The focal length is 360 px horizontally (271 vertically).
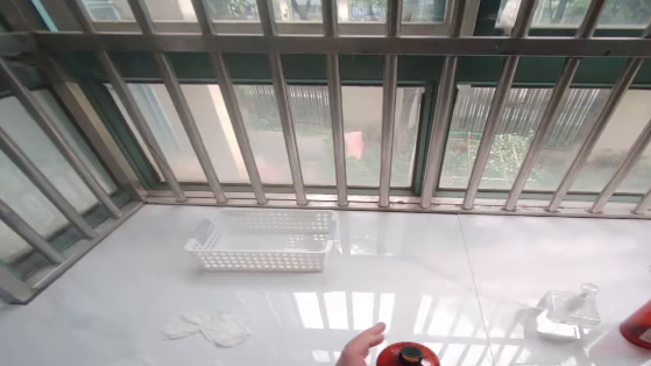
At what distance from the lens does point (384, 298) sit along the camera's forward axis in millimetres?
1177

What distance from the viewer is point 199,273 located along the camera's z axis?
27.79 inches

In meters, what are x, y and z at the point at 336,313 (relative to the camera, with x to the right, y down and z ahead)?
(0.034, 0.614, 1.195)

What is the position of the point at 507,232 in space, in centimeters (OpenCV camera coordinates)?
(43.1, 14.8, 80.2)

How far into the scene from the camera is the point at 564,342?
45.9 centimetres

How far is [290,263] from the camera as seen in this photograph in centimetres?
64.5

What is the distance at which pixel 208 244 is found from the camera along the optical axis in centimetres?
73.0

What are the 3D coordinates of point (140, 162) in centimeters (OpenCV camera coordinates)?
(-44.8, -5.2, 99.5)

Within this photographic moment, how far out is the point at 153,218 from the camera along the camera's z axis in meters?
0.913

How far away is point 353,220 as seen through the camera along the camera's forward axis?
904 millimetres

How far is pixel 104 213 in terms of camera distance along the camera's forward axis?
89.4 cm

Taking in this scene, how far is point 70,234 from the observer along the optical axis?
820 mm
